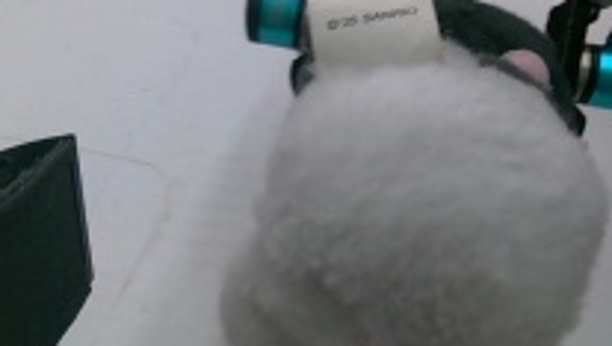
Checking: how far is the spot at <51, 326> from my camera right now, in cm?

8.5 centimeters.

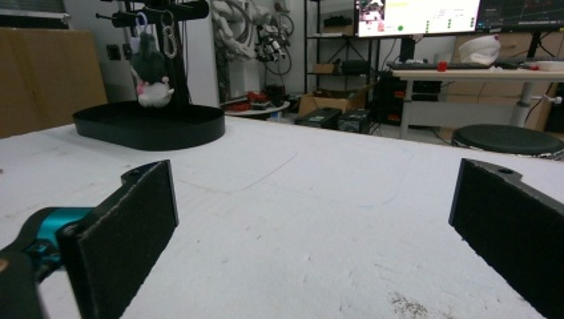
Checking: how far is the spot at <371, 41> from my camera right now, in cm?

281.7 centimeters.

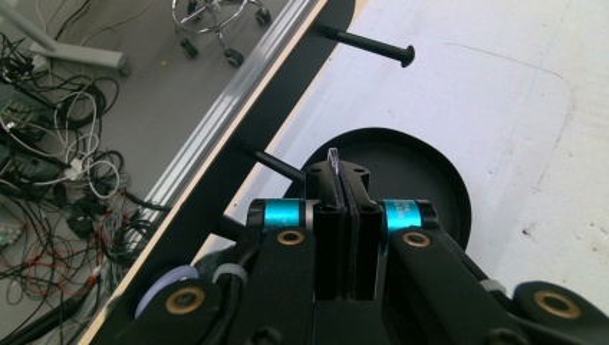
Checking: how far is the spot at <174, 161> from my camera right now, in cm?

113.8 centimeters.

